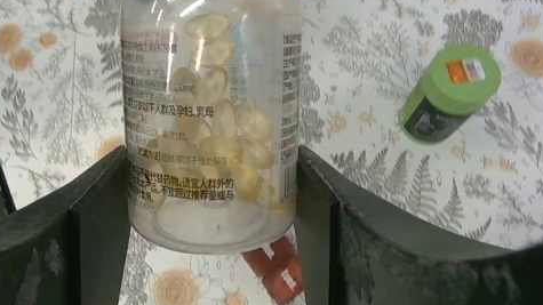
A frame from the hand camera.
the green bottle, width
(in centimetres) Leave out the unit.
=> 4.8
Q: distance between the green bottle at pixel [463, 75] and the pill at pixel [254, 121] in centimetres? Leave out the unit.
=> 28.2
In terms of depth, which comes first from the camera: the pill at pixel [254, 121] or the green bottle?
=> pill
